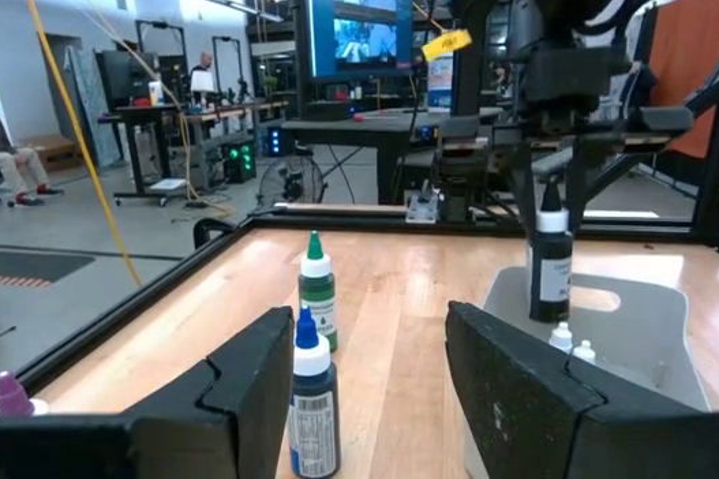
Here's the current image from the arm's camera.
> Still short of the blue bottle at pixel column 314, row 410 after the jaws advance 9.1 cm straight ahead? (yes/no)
yes
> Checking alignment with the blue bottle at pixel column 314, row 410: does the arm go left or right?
left
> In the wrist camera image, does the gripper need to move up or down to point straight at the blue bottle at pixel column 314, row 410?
Head down to aim at the blue bottle at pixel column 314, row 410.
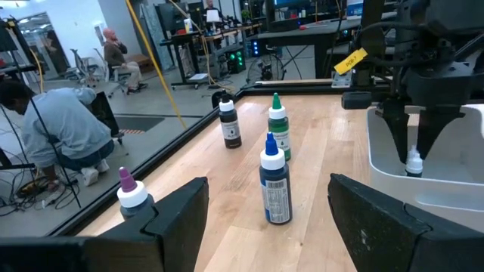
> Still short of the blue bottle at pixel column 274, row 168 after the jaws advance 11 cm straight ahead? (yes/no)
yes
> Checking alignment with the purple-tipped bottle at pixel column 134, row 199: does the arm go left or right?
left
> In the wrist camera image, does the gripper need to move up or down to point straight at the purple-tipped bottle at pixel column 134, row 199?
Head down to aim at the purple-tipped bottle at pixel column 134, row 199.
